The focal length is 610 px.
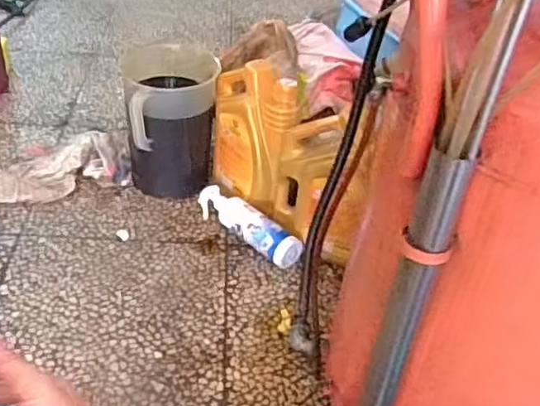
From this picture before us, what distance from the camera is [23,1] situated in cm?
187.0

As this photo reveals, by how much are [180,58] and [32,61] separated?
648mm

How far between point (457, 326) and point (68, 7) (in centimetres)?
172.6

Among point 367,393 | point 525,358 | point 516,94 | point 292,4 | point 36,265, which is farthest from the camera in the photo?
point 292,4

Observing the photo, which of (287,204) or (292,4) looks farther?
(292,4)

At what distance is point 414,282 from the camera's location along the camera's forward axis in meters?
0.555

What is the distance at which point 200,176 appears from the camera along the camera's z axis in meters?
1.248

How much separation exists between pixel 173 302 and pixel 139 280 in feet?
0.258

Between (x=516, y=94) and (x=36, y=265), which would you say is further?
(x=36, y=265)

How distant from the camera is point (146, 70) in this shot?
1.181 m

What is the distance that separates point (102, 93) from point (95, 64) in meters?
0.158

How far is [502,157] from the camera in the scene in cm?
48.6

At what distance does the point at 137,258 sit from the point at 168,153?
220 mm

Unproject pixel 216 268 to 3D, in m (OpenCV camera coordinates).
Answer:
(-0.099, 0.120, 1.101)

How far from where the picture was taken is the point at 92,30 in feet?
5.977

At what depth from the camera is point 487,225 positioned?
516 millimetres

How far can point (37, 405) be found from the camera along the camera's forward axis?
42.1 centimetres

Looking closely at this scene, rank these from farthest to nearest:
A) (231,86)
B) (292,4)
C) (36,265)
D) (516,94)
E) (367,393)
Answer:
(292,4), (231,86), (36,265), (367,393), (516,94)

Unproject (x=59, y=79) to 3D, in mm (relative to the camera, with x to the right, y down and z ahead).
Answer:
(-546, -318, 1569)

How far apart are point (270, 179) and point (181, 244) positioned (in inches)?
8.14

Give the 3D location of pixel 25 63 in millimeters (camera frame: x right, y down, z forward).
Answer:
(-647, -367, 1602)

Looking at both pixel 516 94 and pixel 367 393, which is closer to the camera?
pixel 516 94

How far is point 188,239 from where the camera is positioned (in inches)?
45.40
